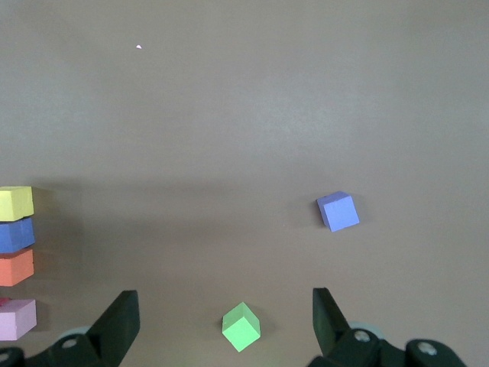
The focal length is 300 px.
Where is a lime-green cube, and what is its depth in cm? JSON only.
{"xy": [240, 321], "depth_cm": 62.2}
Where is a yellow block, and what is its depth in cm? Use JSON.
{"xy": [16, 198], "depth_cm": 60.1}
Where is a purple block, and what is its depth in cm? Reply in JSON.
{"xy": [17, 313], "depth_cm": 63.3}
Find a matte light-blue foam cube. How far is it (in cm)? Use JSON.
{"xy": [337, 206], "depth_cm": 58.5}
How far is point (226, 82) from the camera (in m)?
0.609
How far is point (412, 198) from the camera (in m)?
0.640
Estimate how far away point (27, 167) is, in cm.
63.6
